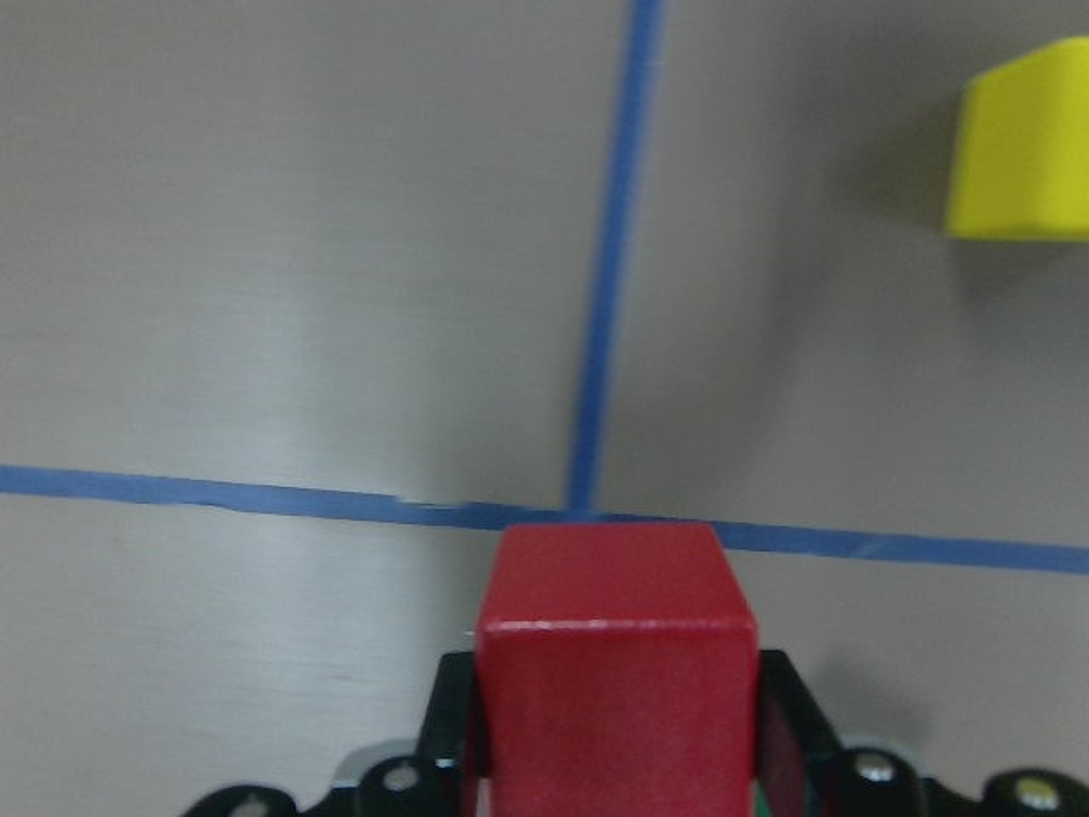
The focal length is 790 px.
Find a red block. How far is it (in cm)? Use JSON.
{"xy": [618, 628], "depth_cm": 13.4}
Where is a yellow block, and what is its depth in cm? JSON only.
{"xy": [1018, 188], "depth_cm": 22.2}
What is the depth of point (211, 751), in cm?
29.0
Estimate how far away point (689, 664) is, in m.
0.135
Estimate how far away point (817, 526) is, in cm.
27.8
